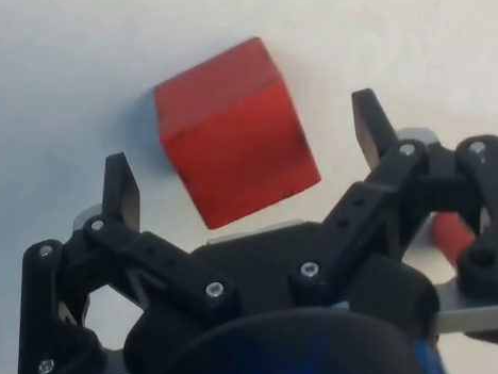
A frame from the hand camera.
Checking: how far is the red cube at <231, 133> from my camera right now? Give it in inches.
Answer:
9.2in
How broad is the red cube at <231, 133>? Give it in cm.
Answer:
4.7cm
